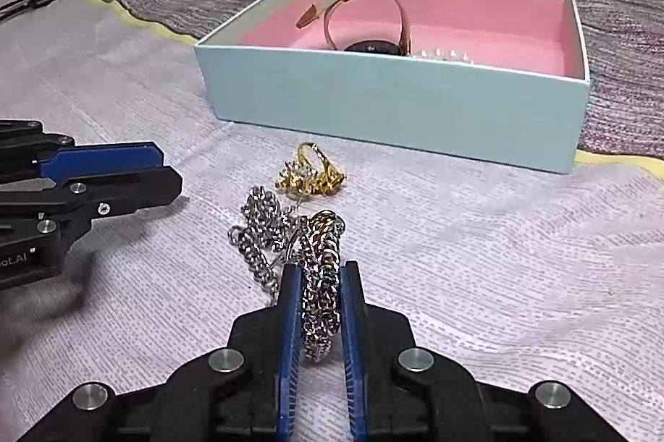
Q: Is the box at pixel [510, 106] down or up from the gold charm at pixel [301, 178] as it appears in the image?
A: Up
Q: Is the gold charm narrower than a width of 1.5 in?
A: Yes
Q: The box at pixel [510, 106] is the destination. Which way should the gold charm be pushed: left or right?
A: Right
